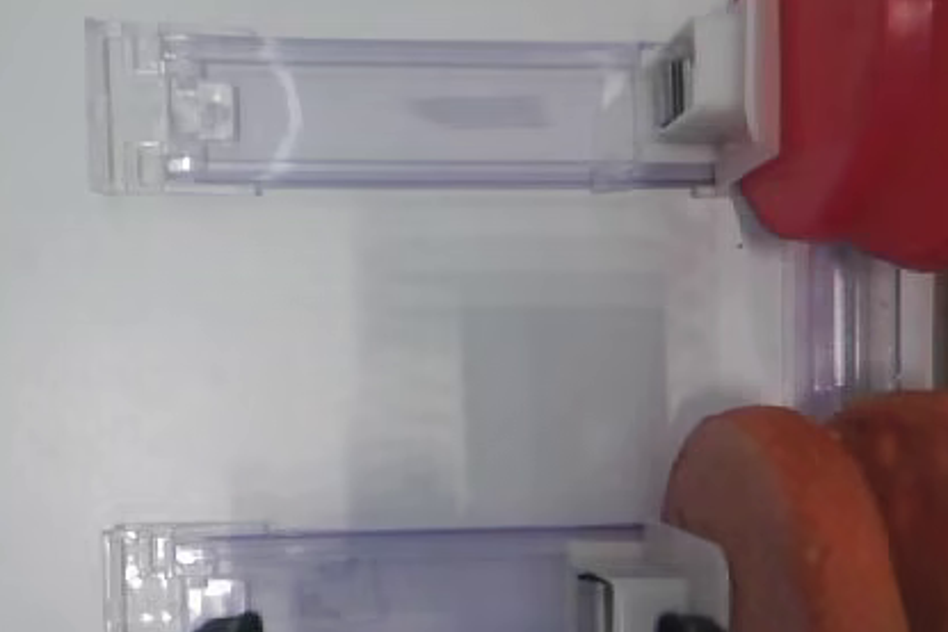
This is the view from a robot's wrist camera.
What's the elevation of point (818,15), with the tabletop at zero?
5.7 cm
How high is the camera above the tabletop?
26.5 cm
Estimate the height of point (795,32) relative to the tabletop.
4.9 cm
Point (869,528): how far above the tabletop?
9.0 cm
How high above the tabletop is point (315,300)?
0.0 cm
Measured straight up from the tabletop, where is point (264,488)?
0.0 cm
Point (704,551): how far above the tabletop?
4.7 cm
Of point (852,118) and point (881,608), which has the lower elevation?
Point (852,118)
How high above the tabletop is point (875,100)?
7.2 cm
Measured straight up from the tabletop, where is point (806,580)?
9.2 cm
